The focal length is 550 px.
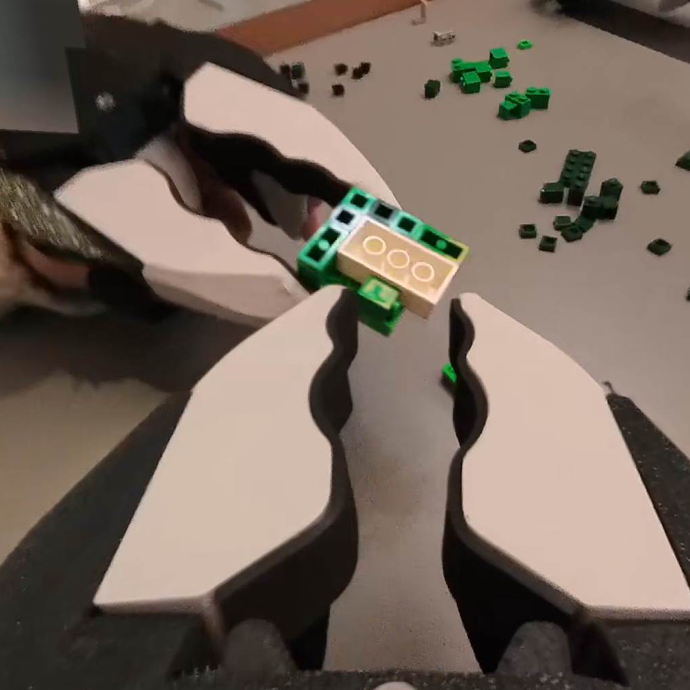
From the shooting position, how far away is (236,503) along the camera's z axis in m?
0.076

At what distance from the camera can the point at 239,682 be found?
53 mm

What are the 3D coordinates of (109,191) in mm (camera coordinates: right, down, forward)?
(-71, -48, 178)

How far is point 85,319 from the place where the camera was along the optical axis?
0.285 metres

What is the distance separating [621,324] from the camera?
0.746 ft

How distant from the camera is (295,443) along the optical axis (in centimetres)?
8.5

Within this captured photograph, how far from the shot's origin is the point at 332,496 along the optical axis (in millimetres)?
76

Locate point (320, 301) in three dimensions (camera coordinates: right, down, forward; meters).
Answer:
(-0.005, -0.010, 0.121)

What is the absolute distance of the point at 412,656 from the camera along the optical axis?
164 millimetres

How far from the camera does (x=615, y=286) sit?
0.242 metres

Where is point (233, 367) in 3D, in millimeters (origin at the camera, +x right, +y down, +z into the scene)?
(-19, 4, 102)

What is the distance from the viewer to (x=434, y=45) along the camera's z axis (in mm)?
428
